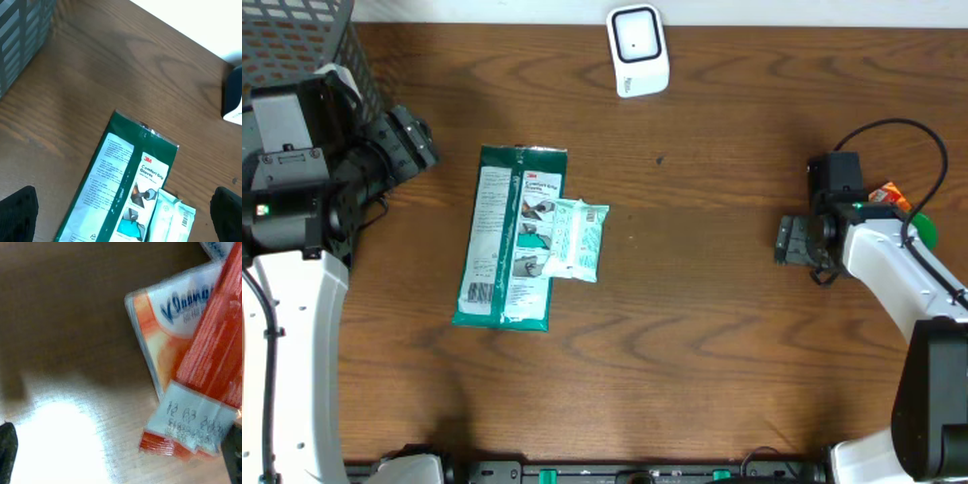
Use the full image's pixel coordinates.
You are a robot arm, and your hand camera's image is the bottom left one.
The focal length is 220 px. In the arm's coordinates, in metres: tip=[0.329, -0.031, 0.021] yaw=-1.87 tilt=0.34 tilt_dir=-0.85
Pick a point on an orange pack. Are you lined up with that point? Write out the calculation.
Orange pack: at (154, 316)
Going straight down, the gripper lands at: (105, 415)
Gap right in the picture ≈ 0.017 m
Gap up in the picture ≈ 0.054 m
Picture right, in the arm's axes = (cos(yaw), sin(yaw)) = (cos(-1.87), sin(-1.87)) = (-0.295, -0.956)
Picture up, in the arm's axes = (-sin(yaw), cos(yaw)) = (0.956, -0.295)
Move = gap right × picture right + gap up × picture up = 0.017 × (-0.295, -0.956) + 0.054 × (0.956, -0.295) = (0.047, -0.032) m
Target = tip + move = (0.329, -0.031) + (0.047, -0.032) = (0.376, -0.063) m
Distance to move = √(0.047² + (-0.032)²) = 0.057 m
Lined up (within 0.02 m)? 0.057 ≥ 0.02, so no
